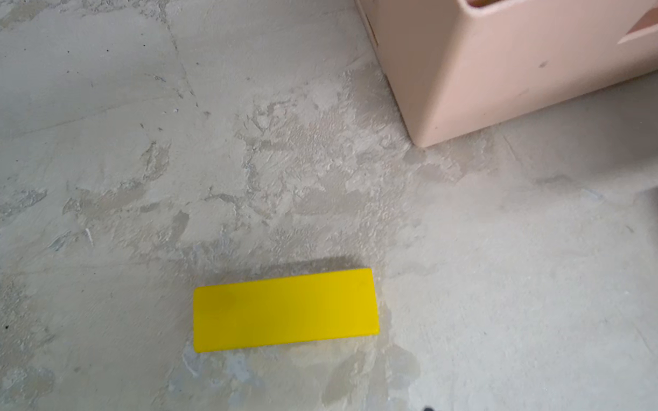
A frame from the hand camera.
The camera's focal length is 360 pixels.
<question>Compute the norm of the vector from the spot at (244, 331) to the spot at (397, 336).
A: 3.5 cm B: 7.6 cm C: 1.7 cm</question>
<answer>B: 7.6 cm</answer>
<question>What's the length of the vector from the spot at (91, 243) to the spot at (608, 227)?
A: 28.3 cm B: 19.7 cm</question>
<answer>A: 28.3 cm</answer>
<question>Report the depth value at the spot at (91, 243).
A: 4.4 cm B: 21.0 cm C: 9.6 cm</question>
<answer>B: 21.0 cm</answer>
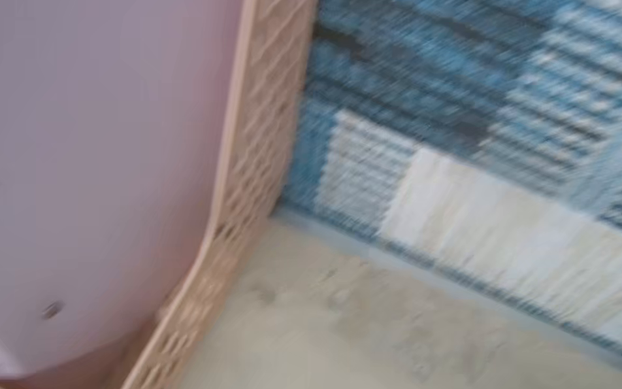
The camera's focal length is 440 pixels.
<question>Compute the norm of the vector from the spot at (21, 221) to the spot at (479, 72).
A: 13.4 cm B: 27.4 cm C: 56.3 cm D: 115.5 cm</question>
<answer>B: 27.4 cm</answer>
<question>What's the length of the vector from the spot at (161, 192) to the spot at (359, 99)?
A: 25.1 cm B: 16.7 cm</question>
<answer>B: 16.7 cm</answer>
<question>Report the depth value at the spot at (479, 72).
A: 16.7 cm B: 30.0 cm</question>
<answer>B: 30.0 cm</answer>
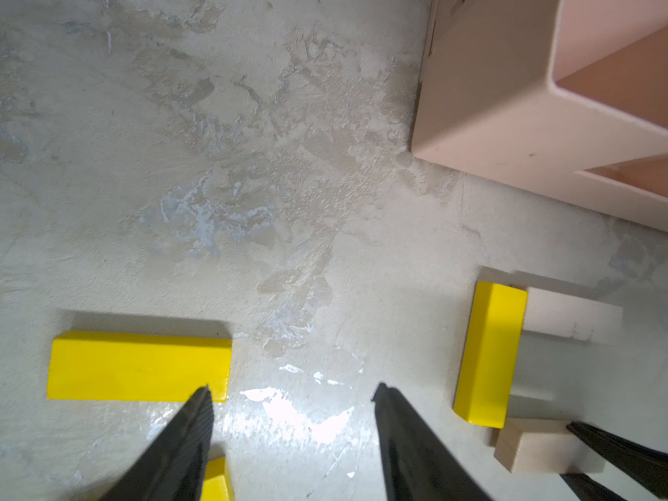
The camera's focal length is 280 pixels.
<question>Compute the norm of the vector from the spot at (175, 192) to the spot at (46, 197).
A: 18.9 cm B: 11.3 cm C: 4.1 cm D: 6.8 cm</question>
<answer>D: 6.8 cm</answer>
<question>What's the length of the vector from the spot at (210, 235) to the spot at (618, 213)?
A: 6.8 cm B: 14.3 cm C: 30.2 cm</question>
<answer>C: 30.2 cm</answer>
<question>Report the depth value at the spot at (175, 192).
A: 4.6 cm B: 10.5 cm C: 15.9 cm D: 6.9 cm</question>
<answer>C: 15.9 cm</answer>
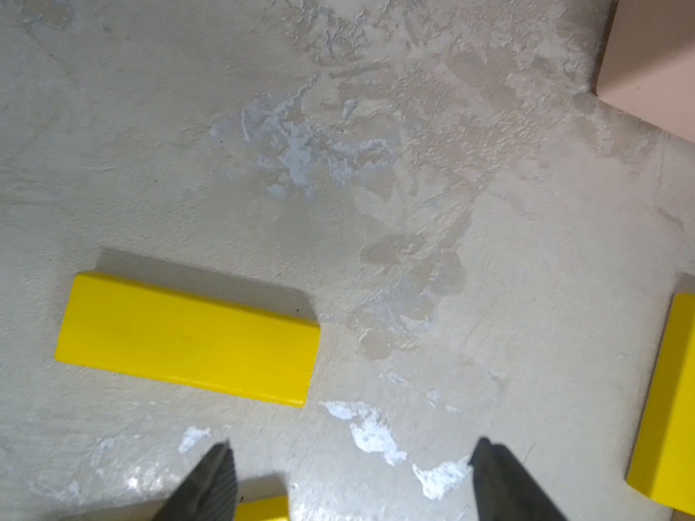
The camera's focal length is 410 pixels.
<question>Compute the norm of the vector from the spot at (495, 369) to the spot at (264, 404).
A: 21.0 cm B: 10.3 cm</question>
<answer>B: 10.3 cm</answer>
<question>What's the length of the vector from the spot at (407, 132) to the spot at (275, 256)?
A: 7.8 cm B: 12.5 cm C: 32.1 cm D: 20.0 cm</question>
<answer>A: 7.8 cm</answer>
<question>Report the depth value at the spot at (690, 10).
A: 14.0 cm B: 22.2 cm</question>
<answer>A: 14.0 cm</answer>
